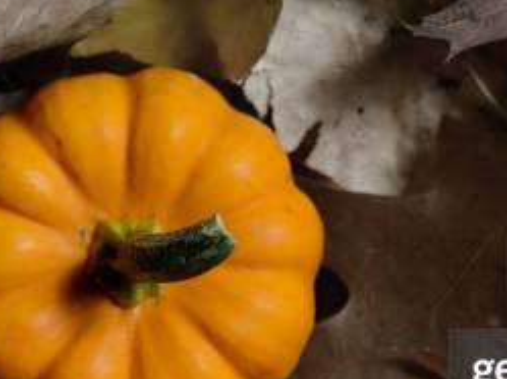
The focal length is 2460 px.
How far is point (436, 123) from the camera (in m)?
0.557
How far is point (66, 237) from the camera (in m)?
0.526
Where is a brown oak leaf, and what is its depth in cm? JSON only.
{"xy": [412, 312], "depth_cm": 55.2}
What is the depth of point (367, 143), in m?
0.556
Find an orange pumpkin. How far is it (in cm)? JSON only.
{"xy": [129, 261], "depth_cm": 51.7}
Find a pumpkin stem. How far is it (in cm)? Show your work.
Pixel: (153, 255)
Edge pixels: (90, 269), (235, 241)
Span in pixels = √((235 - 90)² + (269 - 241)²) = 148 px
Actual span ≈ 3.1 cm
Depth = focal length × actual span / span in pixels = 2460 × 3.1 / 148 = 51.5 cm
